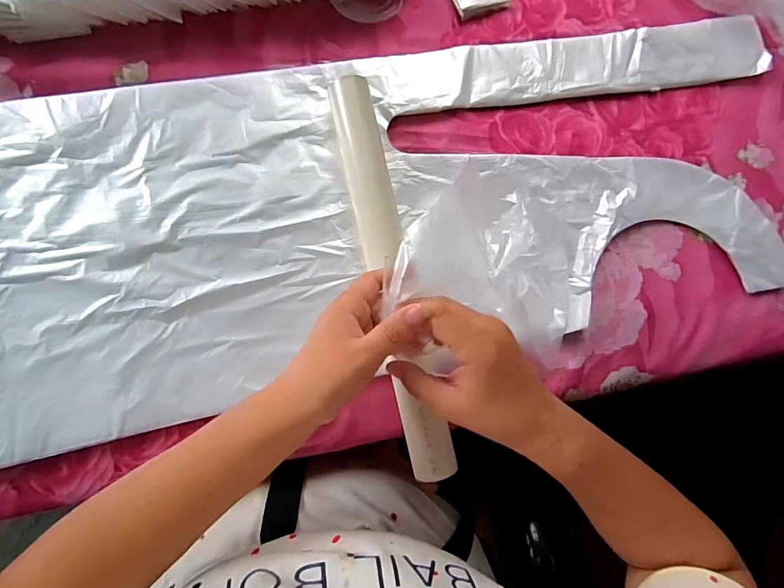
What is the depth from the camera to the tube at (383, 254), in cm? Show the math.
Edge pixels: (343, 75), (439, 481)
True size across the line of sight ~ 37.5 cm
Size in pixels = sqrt((439 - 343)**2 + (481 - 75)**2) = 417 px
Focal length ~ 390 px
Depth = focal length * true size / size in pixels = 390 * 37.5 / 417 = 35.1 cm
